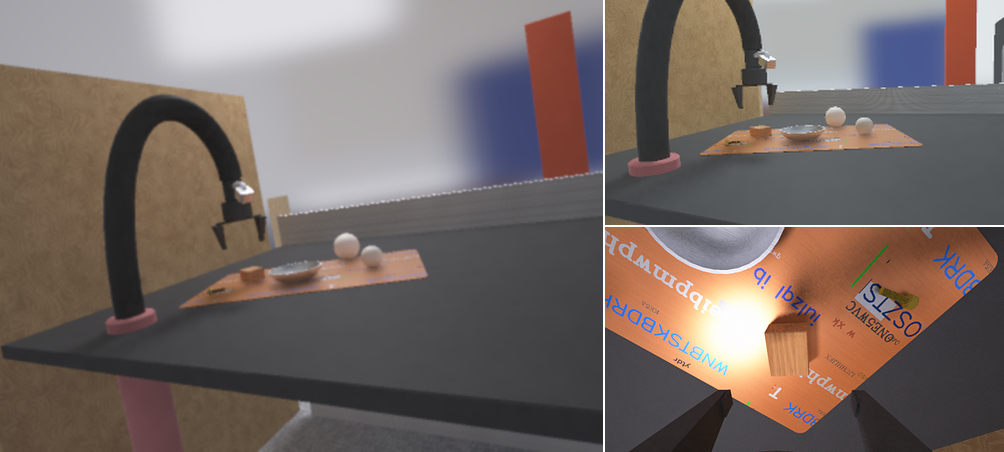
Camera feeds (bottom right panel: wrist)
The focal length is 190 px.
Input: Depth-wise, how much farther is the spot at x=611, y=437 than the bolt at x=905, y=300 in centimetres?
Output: Approx. 11.2cm.
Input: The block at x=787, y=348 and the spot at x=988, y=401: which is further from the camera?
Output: The spot at x=988, y=401.
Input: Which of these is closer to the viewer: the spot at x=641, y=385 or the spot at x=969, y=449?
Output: The spot at x=641, y=385.
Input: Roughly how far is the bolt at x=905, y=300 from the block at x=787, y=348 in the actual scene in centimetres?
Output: Approx. 12.9cm.
